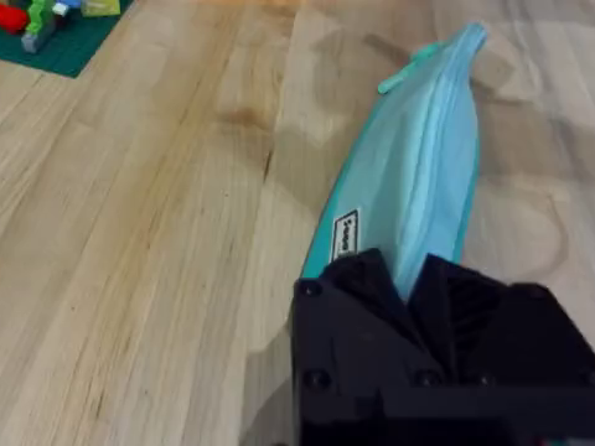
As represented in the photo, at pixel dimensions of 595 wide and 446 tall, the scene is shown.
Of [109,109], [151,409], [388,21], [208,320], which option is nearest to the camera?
[151,409]

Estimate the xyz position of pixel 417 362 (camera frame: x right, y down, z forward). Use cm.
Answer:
(3.4, 4.0, 13.1)

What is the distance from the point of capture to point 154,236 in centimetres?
26.2

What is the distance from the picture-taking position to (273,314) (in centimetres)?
24.8

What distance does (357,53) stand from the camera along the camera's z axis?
0.40 m

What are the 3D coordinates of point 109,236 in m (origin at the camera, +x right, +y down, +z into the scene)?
(-0.108, 0.007, 0.257)

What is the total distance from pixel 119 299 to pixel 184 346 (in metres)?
0.04

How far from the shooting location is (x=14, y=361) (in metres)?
0.21

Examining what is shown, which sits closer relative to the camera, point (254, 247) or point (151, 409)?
point (151, 409)

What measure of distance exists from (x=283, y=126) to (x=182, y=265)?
13.4 cm

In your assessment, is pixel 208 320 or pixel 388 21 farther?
pixel 388 21

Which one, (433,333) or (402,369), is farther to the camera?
(433,333)

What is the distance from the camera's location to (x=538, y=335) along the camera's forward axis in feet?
0.47

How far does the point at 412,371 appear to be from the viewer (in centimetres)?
12.8

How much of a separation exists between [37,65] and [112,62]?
5.1 cm

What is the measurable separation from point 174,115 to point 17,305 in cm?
16.0

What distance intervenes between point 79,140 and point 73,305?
4.60 inches

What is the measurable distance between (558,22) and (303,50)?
305mm

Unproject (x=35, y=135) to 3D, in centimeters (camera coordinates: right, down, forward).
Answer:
(-16.9, -5.6, 28.7)

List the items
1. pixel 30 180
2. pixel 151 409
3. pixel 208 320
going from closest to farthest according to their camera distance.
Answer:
pixel 151 409, pixel 208 320, pixel 30 180

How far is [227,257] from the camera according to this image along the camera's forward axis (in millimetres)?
262

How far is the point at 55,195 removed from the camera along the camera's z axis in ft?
0.87

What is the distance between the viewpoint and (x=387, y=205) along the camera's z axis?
19.5cm
